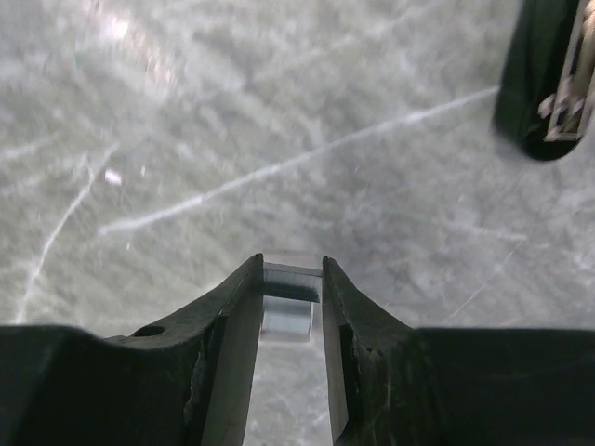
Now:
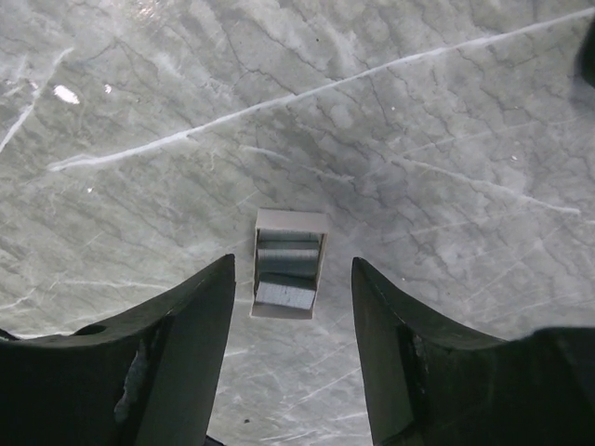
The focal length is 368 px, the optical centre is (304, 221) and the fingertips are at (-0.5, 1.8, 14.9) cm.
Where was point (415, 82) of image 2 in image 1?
[370, 148]
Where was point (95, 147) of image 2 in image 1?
[133, 213]
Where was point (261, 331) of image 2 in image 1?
[270, 358]
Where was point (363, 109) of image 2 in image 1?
[333, 171]
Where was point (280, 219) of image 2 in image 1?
[278, 258]
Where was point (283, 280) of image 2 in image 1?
[283, 309]
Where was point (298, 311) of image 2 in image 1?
[298, 336]
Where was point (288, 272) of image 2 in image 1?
[288, 301]
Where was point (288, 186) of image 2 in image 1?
[282, 233]
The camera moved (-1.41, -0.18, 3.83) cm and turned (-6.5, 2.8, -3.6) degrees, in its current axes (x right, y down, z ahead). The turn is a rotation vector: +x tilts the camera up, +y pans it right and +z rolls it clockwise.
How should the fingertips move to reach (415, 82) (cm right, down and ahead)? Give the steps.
In image 1: (370, 148)
Lens distortion: small
Without the rotation = (370, 148) rotated by (6.5, -2.8, 3.6) degrees = (359, 108)
Parallax in x = 359 - 415 = -56 px
Pixels from centre = 359 - 304 = 55 px
Depth = (focal length · move right - pixels from centre · move ahead) / parallax = (368 · (-1.41) - 55 · 3.83) / (-56) = (-518.88 - 210.65) / (-56) = -729.53 / (-56) = 13.0 cm
Right of the camera = (x - centre x) · depth / focal length = (415 - 304) · 13.0 / 368 = 3.9 cm
Down from the camera = (y - centre y) · depth / focal length = (82 - 221) · 13.0 / 368 = -4.9 cm
Offset = (right, down, depth) - fingertips = (3.9, -4.9, 13.0) - (-0.5, 1.8, 14.9) = (4.4, -6.7, -1.9) cm
Would the fingertips close on that exact spot? no
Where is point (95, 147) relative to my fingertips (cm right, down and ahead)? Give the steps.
In image 1: (133, 213)
Lens distortion: small
Without the rotation = (133, 213) rotated by (6.5, -2.8, 3.6) degrees = (111, 159)
Parallax in x = 111 - 95 = 16 px
Pixels from centre = 111 - 304 = -193 px
Depth = (focal length · move right - pixels from centre · move ahead) / parallax = (368 · (-1.41) - (-193) · 3.83) / 16 = (-518.88 - (-739.19)) / 16 = 220.31 / 16 = 13.8 cm
Right of the camera = (x - centre x) · depth / focal length = (95 - 304) · 13.8 / 368 = -7.8 cm
Down from the camera = (y - centre y) · depth / focal length = (147 - 221) · 13.8 / 368 = -2.8 cm
Offset = (right, down, depth) - fingertips = (-7.8, -2.8, 13.8) - (-0.5, 1.8, 14.9) = (-7.3, -4.6, -1.1) cm
Would the fingertips close on that exact spot? no
